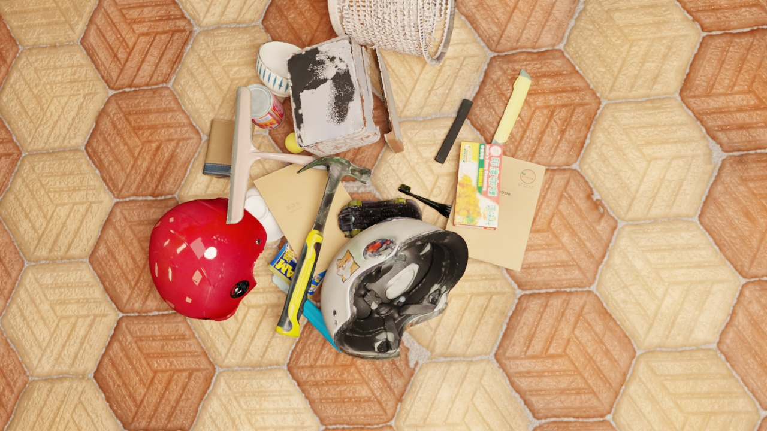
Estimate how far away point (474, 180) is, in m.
0.98
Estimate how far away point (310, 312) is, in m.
1.03
